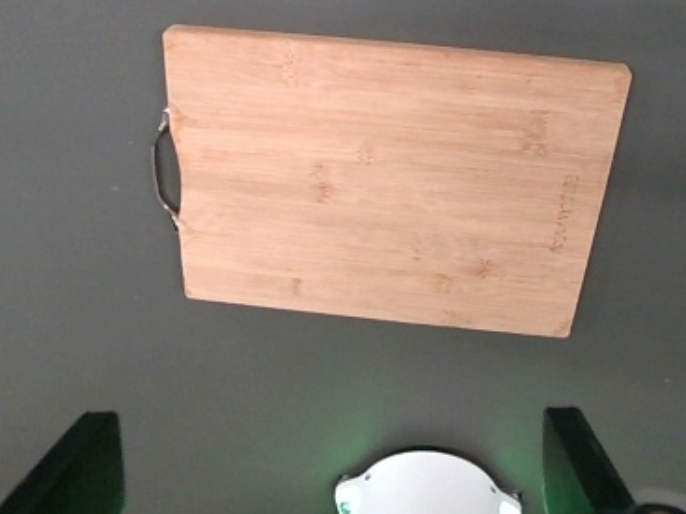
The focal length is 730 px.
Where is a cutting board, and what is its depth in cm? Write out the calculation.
Pixel: (368, 179)
Opposite edges: (180, 160), (601, 202)
Size in pixels = √((601 − 180)² + (202 − 160)²) = 423 px
True size ≈ 32.5 cm
Distance from the camera = focal length × true size ÷ size in pixels = 730 × 32.5 ÷ 423 = 56.1 cm
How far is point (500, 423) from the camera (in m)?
0.678
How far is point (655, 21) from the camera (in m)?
0.492
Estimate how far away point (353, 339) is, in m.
0.645
